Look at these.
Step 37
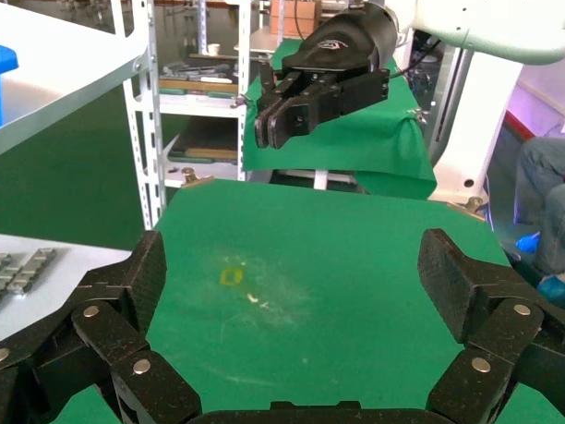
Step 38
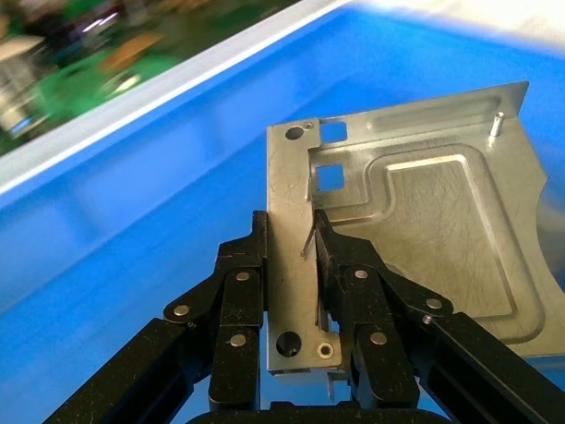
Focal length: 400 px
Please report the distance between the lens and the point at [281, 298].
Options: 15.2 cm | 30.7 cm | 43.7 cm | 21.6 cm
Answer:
15.2 cm
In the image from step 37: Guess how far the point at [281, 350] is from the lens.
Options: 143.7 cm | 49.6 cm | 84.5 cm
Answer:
49.6 cm
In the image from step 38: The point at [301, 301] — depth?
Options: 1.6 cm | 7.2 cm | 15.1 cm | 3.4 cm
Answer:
15.1 cm
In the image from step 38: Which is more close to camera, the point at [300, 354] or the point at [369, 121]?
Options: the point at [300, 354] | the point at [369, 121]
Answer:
the point at [300, 354]
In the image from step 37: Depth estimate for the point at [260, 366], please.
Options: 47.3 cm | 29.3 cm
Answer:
47.3 cm
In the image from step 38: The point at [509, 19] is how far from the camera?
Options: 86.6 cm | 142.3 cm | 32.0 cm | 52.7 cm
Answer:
52.7 cm
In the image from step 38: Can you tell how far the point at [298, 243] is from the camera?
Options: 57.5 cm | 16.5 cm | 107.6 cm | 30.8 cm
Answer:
16.5 cm
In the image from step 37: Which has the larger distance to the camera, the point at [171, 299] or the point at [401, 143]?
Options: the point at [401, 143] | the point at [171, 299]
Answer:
the point at [401, 143]
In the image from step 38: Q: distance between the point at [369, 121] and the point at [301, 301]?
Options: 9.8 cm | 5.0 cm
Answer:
9.8 cm
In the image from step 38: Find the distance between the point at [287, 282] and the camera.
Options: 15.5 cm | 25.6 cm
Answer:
15.5 cm
